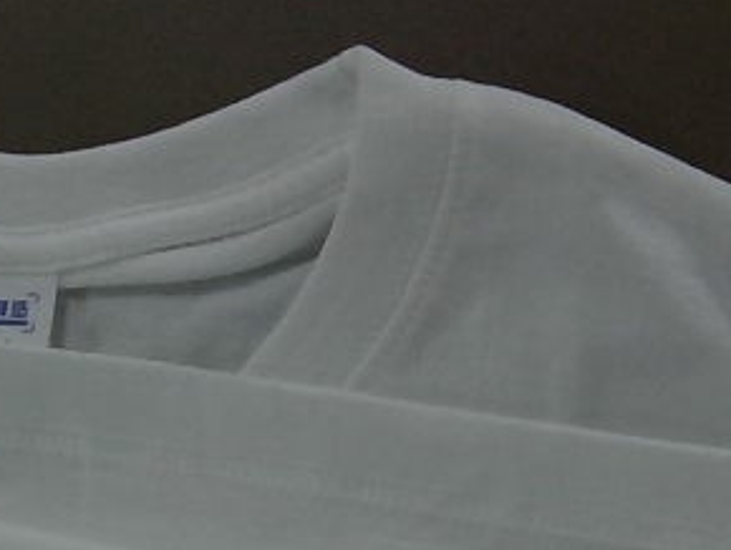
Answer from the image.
From the camera, how far is pixel (210, 351)?
A. 52.3 centimeters
B. 25.5 centimeters
B.

Could you estimate how far pixel (394, 526) is from the camera?
A. 24.4 centimeters
B. 6.2 centimeters
C. 48.4 centimeters
D. 12.3 centimeters
A.

Could you check if pixel (500, 531) is closer to the camera than 52 centimeters?
A. No
B. Yes
B.

What's the distance from my viewpoint to pixel (510, 432)?
A. 24.6 centimeters
B. 11.9 centimeters
C. 5.8 centimeters
A.

How far from pixel (394, 526) is pixel (500, 531)?
A. 2.2 centimeters
B. 1.1 centimeters
A.

